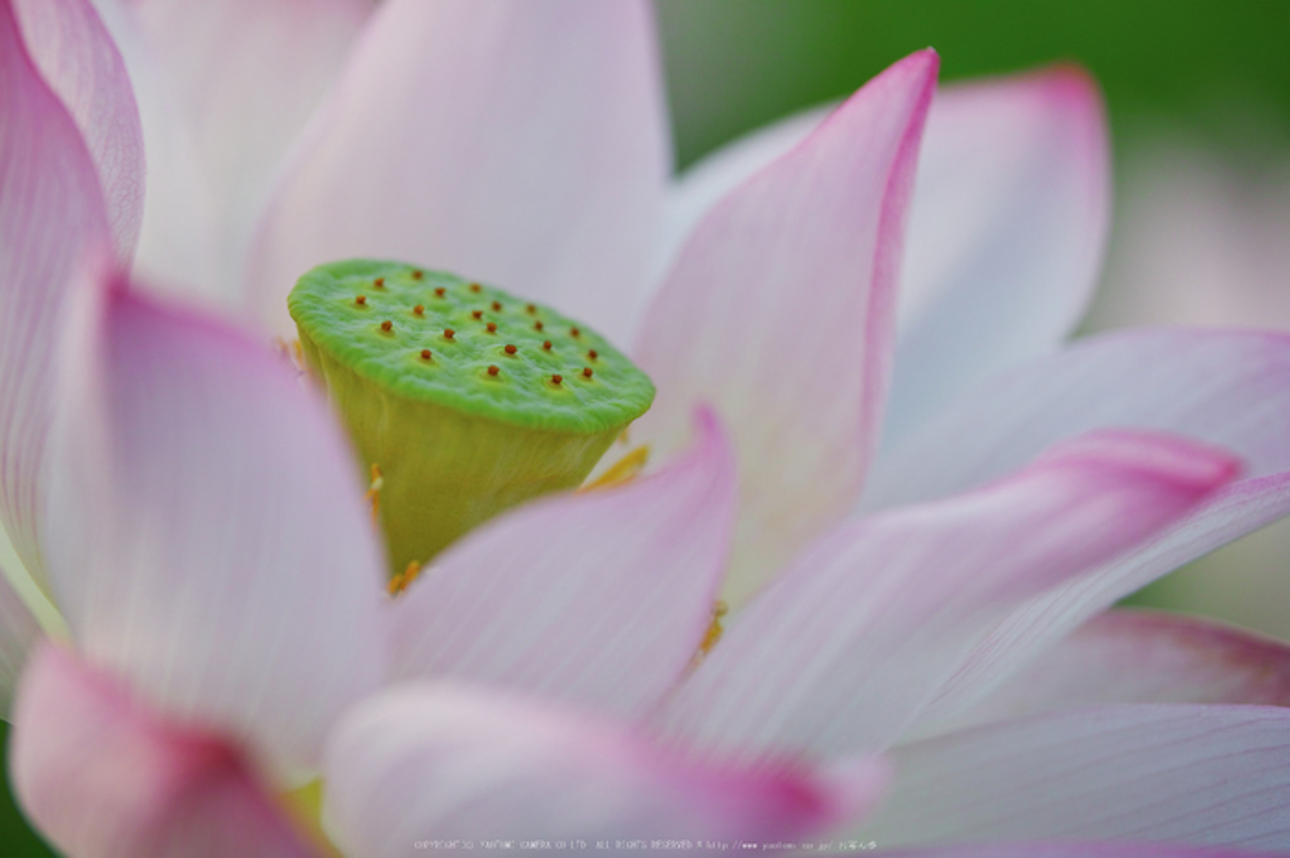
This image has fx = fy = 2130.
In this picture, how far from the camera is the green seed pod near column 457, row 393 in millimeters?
206 mm.
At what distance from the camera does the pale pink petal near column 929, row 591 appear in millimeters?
171 mm.
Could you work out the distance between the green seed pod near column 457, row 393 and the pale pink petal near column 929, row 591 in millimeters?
56 mm.
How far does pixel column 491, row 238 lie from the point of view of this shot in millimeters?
257 mm.
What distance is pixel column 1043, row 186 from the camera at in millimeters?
271 mm.
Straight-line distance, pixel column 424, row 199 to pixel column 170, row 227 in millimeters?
30 mm.
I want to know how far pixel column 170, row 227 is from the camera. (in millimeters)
239 mm.
